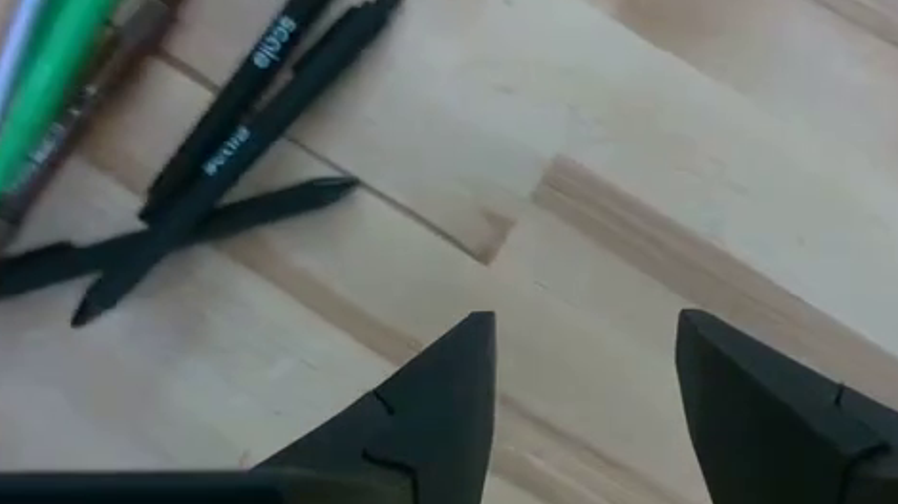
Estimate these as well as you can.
[request] To shift a digital zoom from framing the green pen seen at [79, 8] to framing the dark pen seen at [363, 23], which horizontal direction must the view pan in the image, right or left?
[1] left
[2] right
[reply] [2]
[request] Which way could the dark pen seen at [363, 23] slide in the image and risk hitting the green pen seen at [79, 8], right or left?
[1] left
[2] right
[reply] [1]
